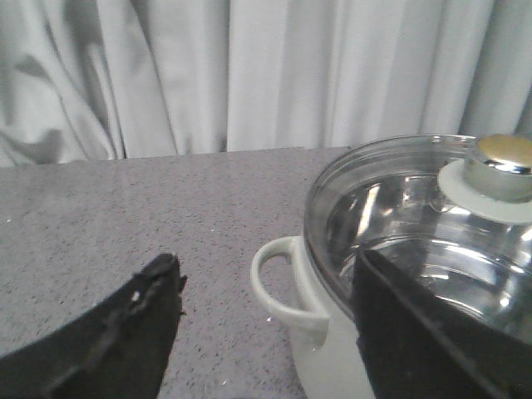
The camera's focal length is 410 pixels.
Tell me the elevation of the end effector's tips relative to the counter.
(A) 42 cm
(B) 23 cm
(B) 23 cm

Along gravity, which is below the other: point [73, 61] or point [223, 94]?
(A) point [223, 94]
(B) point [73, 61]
(A) point [223, 94]

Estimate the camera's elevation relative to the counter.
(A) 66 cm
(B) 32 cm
(B) 32 cm

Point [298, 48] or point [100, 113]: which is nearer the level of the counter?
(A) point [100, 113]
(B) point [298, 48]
(A) point [100, 113]

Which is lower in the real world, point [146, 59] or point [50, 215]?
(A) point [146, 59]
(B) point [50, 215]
(B) point [50, 215]

